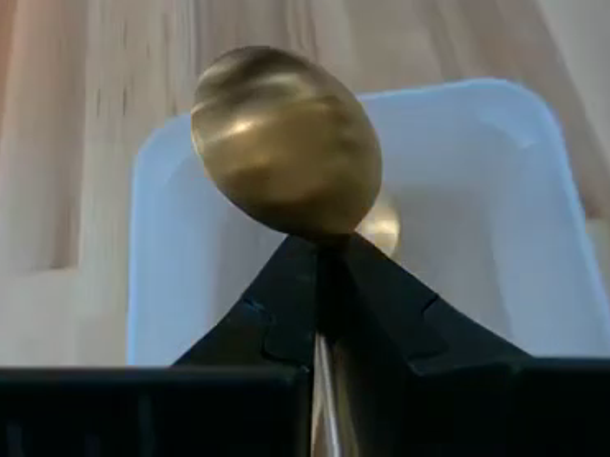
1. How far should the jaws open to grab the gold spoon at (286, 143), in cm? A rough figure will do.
3 centimetres
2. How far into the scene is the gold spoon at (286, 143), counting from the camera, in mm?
86 millimetres
